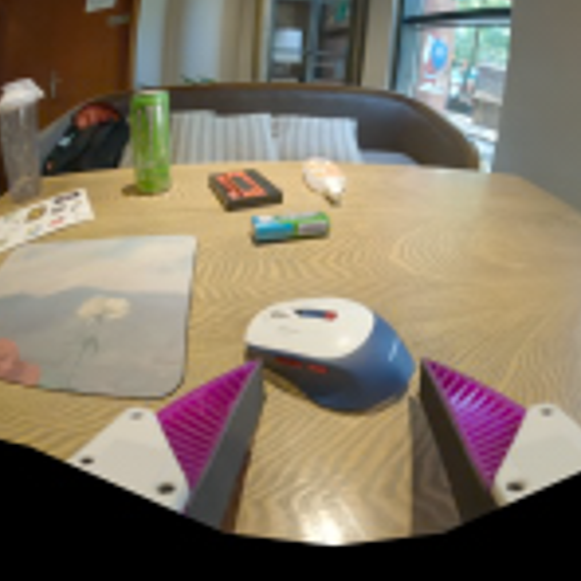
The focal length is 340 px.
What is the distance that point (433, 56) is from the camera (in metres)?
1.736

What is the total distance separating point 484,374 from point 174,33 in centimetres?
322.4

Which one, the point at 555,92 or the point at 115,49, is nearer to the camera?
the point at 555,92

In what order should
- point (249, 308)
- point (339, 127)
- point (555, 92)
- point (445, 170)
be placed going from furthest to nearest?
1. point (339, 127)
2. point (555, 92)
3. point (445, 170)
4. point (249, 308)

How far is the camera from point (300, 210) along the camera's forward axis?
450 millimetres

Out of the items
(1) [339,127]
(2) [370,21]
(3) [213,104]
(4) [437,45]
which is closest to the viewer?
(1) [339,127]

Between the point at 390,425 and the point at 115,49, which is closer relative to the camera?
the point at 390,425

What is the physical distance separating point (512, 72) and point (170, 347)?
62.48 inches

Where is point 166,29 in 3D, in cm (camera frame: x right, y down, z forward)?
(-119.6, -219.2, 221.4)

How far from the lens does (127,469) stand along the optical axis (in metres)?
0.078

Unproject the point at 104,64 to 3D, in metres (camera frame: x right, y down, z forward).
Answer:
(-1.835, -1.944, 2.294)

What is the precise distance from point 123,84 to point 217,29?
1018 millimetres

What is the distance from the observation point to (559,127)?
0.867 m

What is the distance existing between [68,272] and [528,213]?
26.64 inches

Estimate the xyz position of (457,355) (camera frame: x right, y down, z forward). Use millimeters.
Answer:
(124, 53, 238)

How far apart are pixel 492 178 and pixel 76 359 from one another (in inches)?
31.56

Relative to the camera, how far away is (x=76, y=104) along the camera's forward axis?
2418mm

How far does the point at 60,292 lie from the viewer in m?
0.283

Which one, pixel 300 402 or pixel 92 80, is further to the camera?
pixel 92 80

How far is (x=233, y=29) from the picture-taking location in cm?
229.7

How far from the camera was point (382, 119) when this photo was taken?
1.445 meters

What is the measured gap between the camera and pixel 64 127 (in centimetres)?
125.5

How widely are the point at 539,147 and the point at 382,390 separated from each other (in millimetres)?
1349
